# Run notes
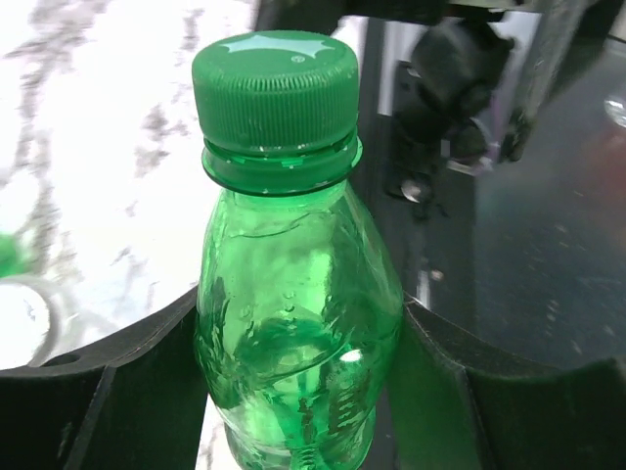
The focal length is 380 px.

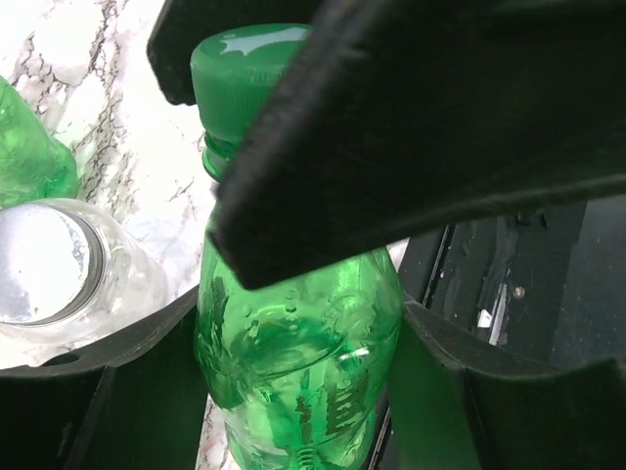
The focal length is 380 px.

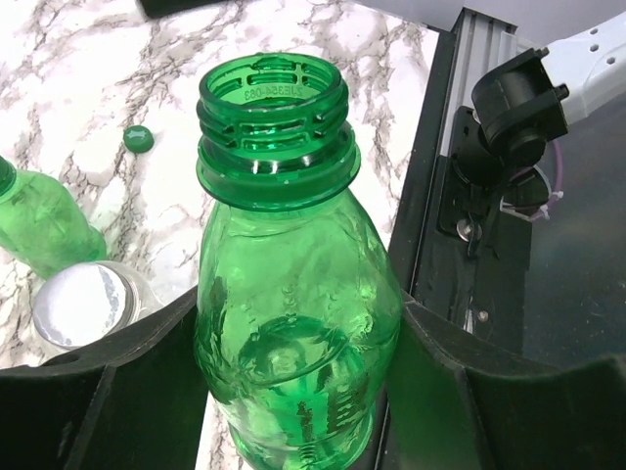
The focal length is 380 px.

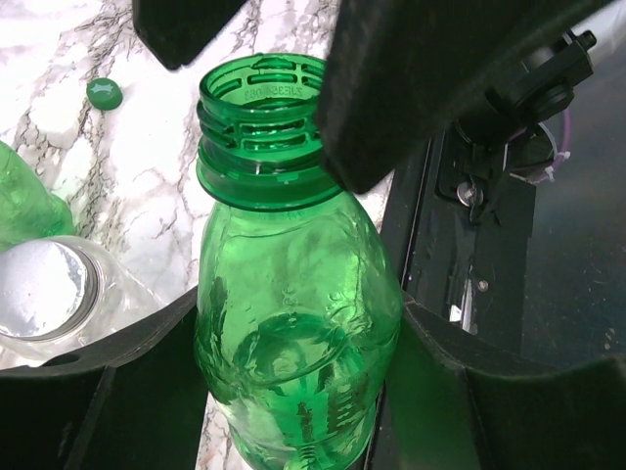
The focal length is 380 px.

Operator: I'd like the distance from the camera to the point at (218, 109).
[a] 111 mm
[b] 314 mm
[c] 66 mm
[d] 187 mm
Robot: [c] 66 mm
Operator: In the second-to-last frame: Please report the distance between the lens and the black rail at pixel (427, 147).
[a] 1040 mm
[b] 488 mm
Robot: [b] 488 mm
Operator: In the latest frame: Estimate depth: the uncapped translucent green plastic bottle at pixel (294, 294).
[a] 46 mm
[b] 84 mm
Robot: [b] 84 mm
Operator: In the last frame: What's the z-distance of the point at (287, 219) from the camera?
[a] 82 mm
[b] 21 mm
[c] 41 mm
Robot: [a] 82 mm
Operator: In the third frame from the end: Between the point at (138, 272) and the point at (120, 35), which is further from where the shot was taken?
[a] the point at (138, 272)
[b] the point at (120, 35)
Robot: [b] the point at (120, 35)
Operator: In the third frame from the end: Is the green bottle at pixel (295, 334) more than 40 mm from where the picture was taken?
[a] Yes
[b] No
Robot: [a] Yes
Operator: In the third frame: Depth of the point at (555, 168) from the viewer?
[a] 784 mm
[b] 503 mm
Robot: [b] 503 mm
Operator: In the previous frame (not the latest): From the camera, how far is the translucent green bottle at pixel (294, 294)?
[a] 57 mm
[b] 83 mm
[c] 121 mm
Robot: [b] 83 mm
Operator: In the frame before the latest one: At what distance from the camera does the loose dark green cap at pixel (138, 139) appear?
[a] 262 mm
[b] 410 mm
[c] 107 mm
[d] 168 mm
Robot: [b] 410 mm
